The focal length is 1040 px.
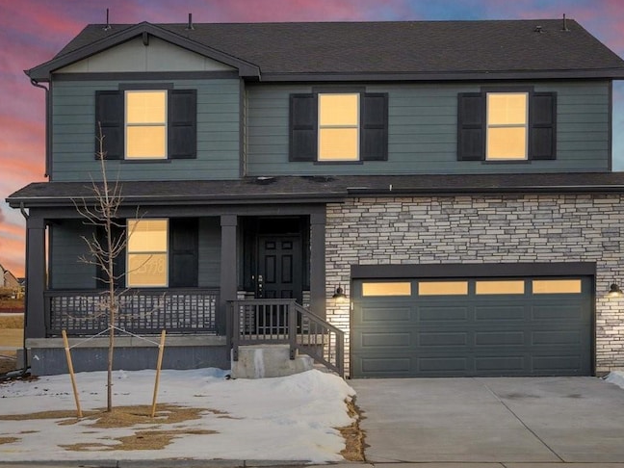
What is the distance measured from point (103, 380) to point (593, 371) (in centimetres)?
1019

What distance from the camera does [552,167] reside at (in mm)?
22902

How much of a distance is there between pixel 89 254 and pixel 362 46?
26.4ft

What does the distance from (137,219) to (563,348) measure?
30.9 feet

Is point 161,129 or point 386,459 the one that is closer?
point 386,459

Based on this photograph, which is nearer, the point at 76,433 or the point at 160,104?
the point at 76,433

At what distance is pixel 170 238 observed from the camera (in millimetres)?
23043

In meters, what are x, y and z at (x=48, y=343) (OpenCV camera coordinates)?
(-5.46, 2.26, 21.82)

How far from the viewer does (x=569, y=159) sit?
75.2ft

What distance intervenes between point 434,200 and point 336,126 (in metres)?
2.93

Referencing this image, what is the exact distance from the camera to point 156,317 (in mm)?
21986

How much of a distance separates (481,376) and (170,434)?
932cm

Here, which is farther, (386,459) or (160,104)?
(160,104)

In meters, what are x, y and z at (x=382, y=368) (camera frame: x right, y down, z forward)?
(1.51, 2.86, 22.31)

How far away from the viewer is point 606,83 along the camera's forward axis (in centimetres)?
2295

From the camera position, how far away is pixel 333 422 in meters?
16.0

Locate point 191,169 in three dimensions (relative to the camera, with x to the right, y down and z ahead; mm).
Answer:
(-2651, -1408, 22816)

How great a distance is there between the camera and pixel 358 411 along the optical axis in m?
17.8

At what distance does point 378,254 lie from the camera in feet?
72.5

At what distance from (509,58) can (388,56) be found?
279cm

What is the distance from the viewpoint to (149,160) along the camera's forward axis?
75.1 ft
